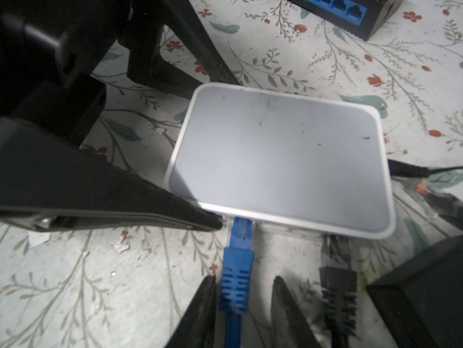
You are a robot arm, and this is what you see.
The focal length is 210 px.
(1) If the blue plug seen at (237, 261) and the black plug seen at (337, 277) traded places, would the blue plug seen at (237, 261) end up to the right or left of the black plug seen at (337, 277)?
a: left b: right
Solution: b
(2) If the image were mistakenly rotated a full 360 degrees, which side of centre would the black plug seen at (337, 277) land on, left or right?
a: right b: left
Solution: a
